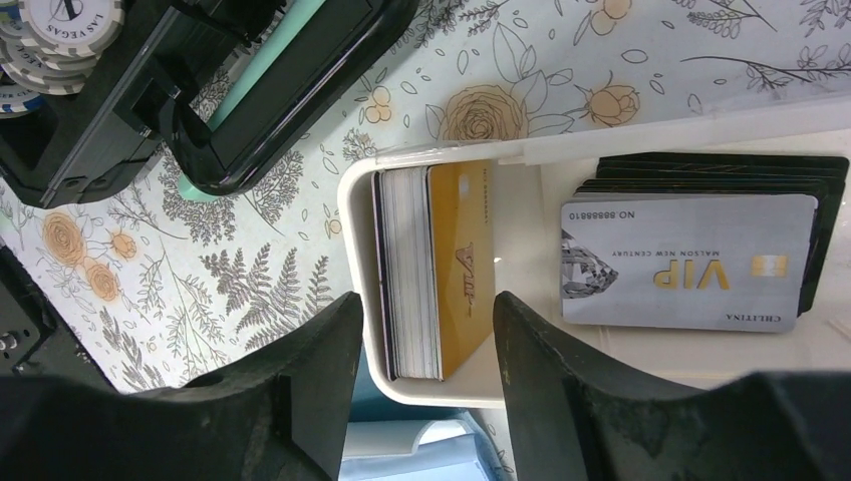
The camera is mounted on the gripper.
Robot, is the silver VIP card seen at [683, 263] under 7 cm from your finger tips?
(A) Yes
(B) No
(B) No
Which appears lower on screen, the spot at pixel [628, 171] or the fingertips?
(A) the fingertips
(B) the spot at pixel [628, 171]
(A) the fingertips
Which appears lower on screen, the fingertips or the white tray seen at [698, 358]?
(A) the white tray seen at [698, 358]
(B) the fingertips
(A) the white tray seen at [698, 358]
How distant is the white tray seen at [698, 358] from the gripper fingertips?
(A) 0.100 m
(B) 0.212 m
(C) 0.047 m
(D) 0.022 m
(A) 0.100 m
